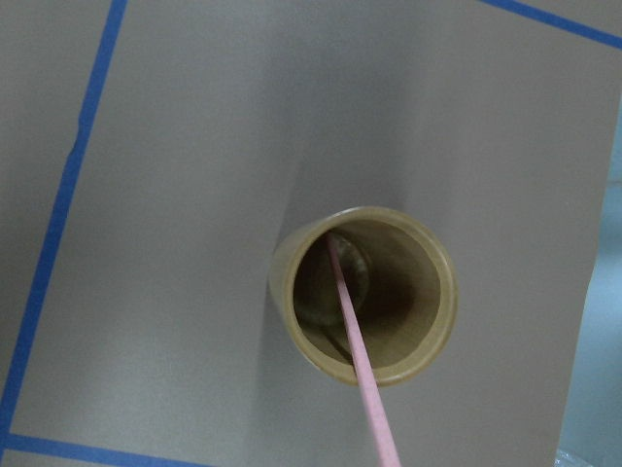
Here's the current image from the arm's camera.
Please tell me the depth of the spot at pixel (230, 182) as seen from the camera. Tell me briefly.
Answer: Depth: 32.1 cm.
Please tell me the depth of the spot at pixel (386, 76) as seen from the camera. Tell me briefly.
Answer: Depth: 34.2 cm.
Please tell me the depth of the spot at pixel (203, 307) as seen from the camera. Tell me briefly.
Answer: Depth: 31.5 cm.
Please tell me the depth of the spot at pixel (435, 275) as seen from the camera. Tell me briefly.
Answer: Depth: 21.6 cm.
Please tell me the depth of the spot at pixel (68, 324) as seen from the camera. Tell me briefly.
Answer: Depth: 30.1 cm.
